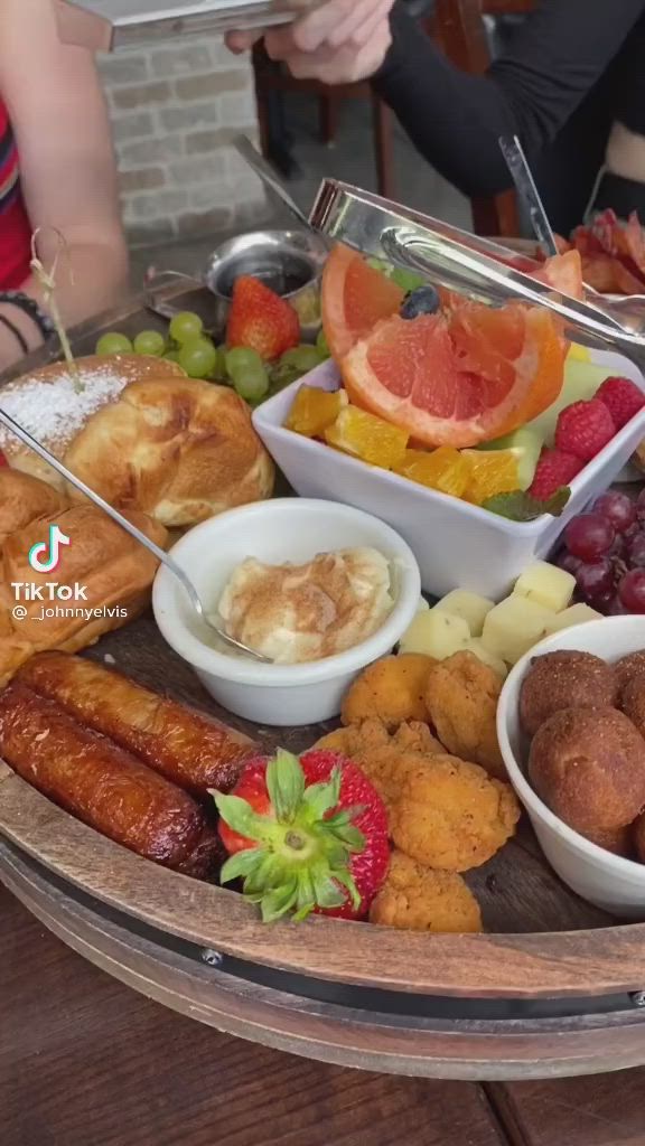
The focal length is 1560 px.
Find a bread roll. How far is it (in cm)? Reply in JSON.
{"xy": [173, 450], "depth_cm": 60.8}
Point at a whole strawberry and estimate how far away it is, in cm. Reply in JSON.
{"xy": [305, 837], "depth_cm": 46.6}
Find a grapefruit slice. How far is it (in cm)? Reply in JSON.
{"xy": [459, 373], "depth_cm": 59.5}
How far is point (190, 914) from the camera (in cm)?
46.5
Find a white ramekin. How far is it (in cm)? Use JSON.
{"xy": [279, 545], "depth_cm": 60.7}
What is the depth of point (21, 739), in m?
0.52
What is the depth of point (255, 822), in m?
0.47
